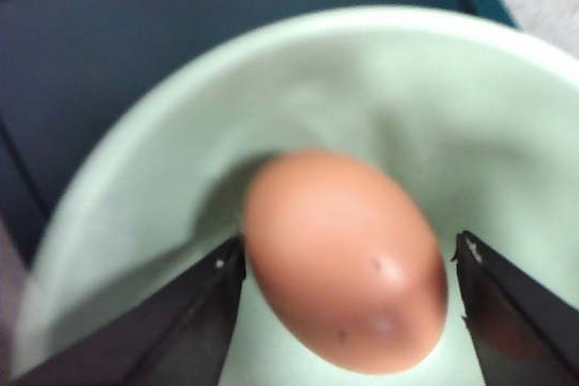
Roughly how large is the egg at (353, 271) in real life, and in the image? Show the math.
True size ≈ 5.4 cm
Edges: (282, 155), (411, 366)
Size in the image = √((411 - 282)² + (366 - 155)²) = 247 px
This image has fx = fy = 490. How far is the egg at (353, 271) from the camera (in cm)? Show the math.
Depth = focal length × true size / size in the image = 490 × 5.4 / 247 = 10.7 cm
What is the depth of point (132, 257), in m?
0.101
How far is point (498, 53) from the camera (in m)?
0.104
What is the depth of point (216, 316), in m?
0.102
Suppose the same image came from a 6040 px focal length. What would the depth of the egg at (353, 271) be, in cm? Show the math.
Depth = focal length × true size / size in the image = 6040 × 5.4 / 247 = 132.0 cm
